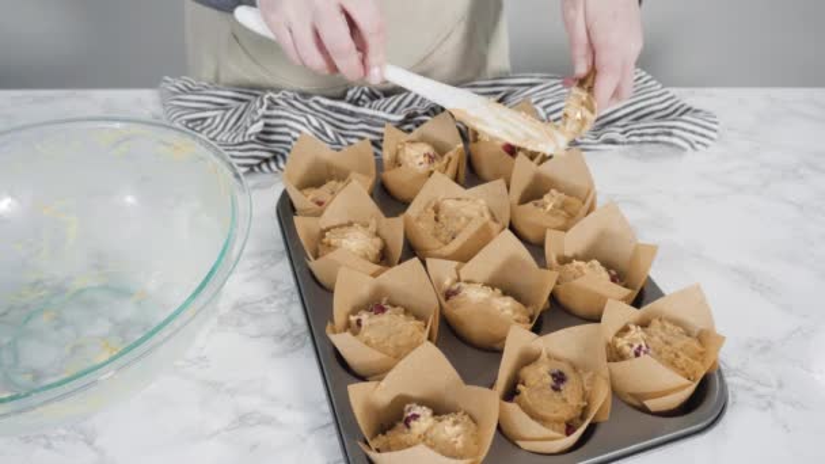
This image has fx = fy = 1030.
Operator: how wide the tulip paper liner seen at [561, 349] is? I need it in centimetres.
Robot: Around 8.0 centimetres.
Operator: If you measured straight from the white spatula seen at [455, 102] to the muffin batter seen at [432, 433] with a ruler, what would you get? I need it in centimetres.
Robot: Around 24.9 centimetres.
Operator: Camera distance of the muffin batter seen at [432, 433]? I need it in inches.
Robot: Around 25.3 inches.
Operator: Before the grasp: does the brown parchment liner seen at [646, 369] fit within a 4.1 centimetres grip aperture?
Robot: No.
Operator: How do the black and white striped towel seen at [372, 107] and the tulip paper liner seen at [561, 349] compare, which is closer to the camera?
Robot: The tulip paper liner.
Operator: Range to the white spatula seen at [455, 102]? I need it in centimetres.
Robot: Around 75.6 centimetres.
